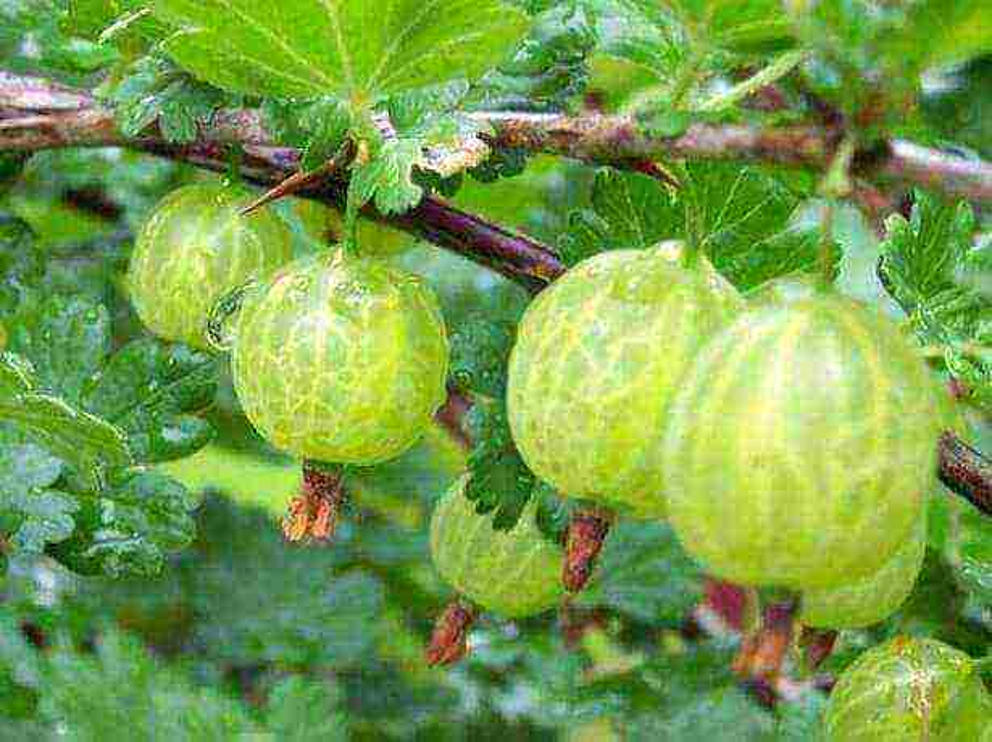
(1) From where this photo was taken, how far away is the ripe gooseberry seen at (802, 446)? In meters, please. Return JSON.
Solution: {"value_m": 0.15}
(2) Give me the width of the ripe gooseberry seen at (802, 446), please. In meters, please. Return JSON.
Solution: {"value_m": 0.02}
(3) How far apart, point to point, are the green leaf seen at (702, 218) and the small unripe berry seen at (341, 358)? In meters, please. Return JSON.
Solution: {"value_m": 0.04}
